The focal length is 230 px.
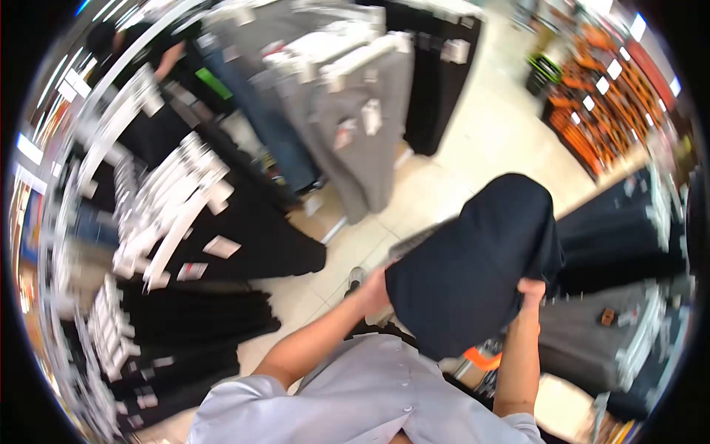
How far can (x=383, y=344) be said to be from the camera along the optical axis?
42.9 cm

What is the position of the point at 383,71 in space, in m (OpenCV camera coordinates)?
(0.066, -0.366, 0.457)

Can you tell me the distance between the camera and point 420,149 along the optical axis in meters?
1.424

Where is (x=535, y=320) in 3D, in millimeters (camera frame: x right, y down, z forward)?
(291, 159, 259)

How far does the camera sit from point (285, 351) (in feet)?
1.101

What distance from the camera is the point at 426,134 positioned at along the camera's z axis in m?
1.263

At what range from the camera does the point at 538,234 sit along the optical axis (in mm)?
204

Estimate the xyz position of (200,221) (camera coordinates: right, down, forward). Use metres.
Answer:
(-0.950, -0.012, 1.155)

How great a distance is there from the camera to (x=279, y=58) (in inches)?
15.07

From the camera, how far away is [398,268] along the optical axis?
0.333 m

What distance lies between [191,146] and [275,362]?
445 millimetres

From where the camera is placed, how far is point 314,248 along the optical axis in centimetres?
132.5

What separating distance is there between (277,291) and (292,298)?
12.4 cm

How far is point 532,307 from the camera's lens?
25.7 centimetres
